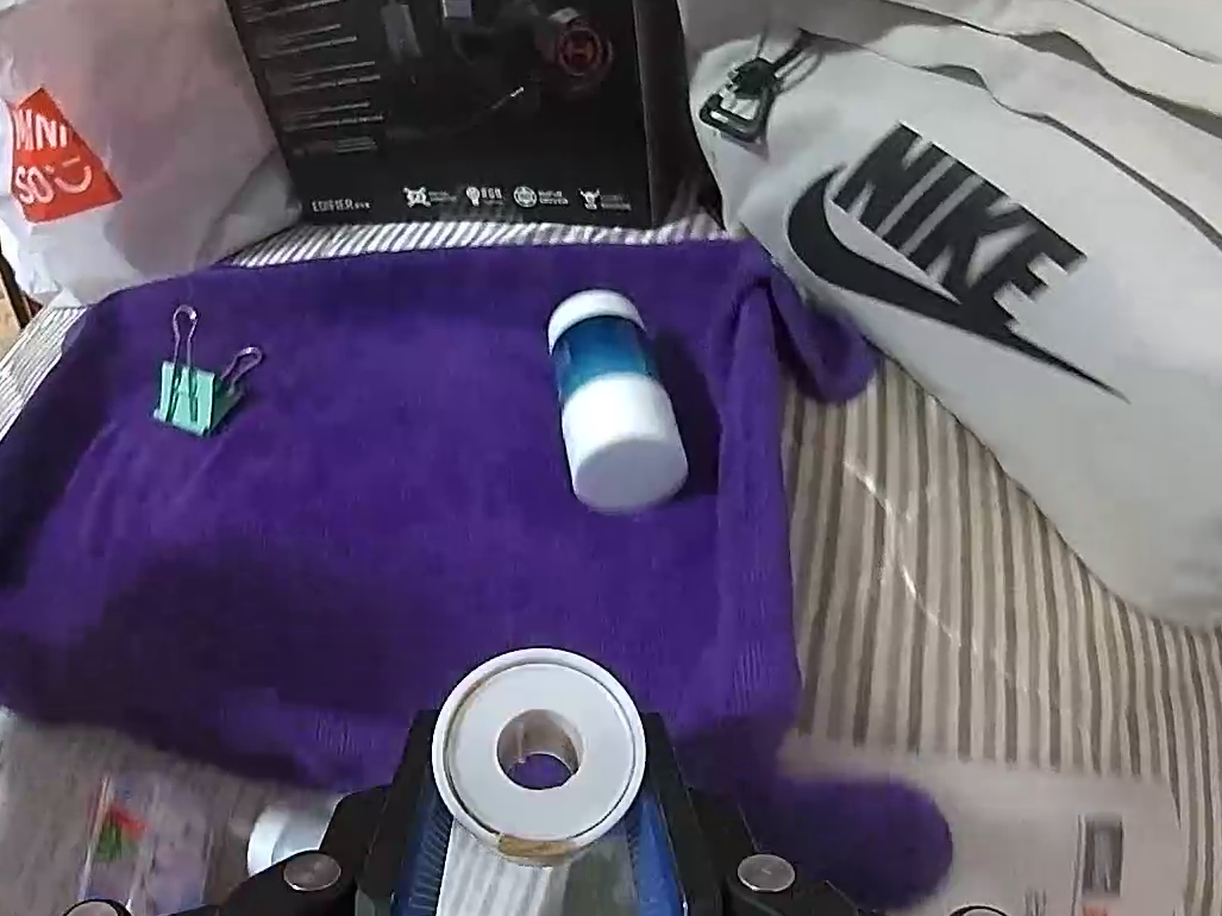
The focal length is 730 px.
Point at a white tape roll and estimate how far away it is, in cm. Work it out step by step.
Position in the image: (520, 707)
Edge pixels: (464, 826), (613, 677)
Size in pixels = √((613 − 464)² + (826 − 677)²) = 211 px
Actual size ≈ 3.0 cm
Distance from the camera = focal length × actual size ÷ size in pixels = 730 × 3.0 ÷ 211 = 10.4 cm
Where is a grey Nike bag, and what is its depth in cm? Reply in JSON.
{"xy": [1102, 170], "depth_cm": 13.6}
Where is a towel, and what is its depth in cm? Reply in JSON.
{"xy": [256, 594], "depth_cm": 23.8}
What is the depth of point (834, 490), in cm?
23.3
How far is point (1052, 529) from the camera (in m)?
0.209
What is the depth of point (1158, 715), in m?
0.163
